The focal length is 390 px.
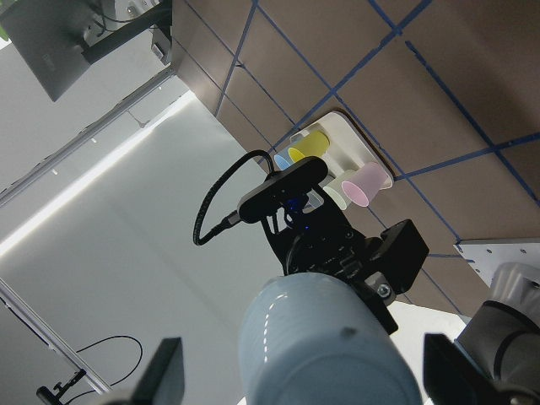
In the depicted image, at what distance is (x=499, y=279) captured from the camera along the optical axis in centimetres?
76.1

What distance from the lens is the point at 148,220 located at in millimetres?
2335

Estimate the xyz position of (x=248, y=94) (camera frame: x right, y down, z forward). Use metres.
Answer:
(-0.077, -0.306, 1.128)

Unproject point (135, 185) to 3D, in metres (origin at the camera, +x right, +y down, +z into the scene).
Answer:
(-0.841, -0.089, 2.352)

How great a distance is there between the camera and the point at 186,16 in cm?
106.8

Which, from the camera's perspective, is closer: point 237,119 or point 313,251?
point 313,251

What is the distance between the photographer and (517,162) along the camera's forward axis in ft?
1.962

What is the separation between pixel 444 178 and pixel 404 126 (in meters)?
0.129

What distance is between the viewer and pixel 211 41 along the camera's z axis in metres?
1.068

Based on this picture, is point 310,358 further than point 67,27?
No

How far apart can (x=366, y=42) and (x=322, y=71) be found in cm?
15.3

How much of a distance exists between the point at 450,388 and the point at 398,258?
122mm

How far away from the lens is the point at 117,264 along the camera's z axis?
2.264 m

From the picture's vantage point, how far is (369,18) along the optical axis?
2.001ft

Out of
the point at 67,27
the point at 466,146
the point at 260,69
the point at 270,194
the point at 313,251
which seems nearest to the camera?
the point at 313,251

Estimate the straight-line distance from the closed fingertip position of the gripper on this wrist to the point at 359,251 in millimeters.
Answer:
120

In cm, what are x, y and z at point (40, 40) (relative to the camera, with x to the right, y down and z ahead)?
(-60.9, -41.4, 100.8)

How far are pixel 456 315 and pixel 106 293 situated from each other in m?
1.849

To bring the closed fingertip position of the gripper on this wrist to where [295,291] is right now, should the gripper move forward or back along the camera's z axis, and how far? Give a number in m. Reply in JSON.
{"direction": "forward", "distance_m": 0.023}

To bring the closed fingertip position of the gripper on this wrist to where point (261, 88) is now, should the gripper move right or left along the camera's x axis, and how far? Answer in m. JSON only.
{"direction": "left", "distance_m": 0.048}

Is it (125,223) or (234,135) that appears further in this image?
(125,223)

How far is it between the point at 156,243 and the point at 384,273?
2240 mm

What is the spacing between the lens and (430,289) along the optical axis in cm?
118.0

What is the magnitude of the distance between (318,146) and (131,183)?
1.695 meters

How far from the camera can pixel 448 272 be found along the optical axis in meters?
1.022

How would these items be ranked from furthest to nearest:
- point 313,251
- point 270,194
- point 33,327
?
point 33,327
point 270,194
point 313,251

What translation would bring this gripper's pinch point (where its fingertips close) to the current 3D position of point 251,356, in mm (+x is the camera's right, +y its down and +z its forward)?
(-21, 5, 1)
